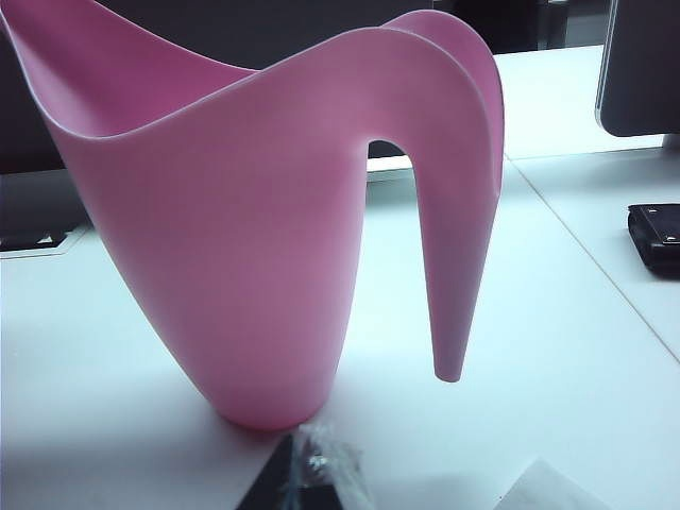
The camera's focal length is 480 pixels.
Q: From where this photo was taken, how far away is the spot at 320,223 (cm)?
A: 19.7 centimetres.
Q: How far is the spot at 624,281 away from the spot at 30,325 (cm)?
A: 47.4 centimetres.
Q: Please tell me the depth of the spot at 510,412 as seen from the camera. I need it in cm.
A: 27.8 centimetres.
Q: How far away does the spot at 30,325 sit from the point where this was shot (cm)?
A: 39.5 centimetres.
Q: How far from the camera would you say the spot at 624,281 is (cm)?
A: 37.4 centimetres.
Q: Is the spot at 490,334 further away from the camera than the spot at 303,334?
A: Yes.
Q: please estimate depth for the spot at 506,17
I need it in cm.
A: 280.8 centimetres.
